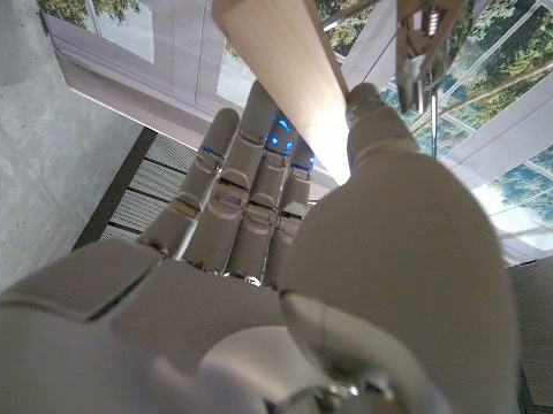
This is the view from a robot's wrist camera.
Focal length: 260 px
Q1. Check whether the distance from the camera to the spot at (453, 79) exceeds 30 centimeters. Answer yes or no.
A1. yes

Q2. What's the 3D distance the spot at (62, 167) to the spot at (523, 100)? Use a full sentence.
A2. A straight line from the spot at (62, 167) to the spot at (523, 100) would be 132.9 centimeters long.

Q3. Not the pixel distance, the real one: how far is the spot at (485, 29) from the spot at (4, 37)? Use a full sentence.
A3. The real-world distance between the spot at (485, 29) and the spot at (4, 37) is approximately 98.8 centimeters.

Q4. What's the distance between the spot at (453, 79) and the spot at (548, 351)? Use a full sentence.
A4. From the spot at (453, 79) to the spot at (548, 351) it is 204.4 centimeters.

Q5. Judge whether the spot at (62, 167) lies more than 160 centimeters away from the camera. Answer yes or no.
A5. no

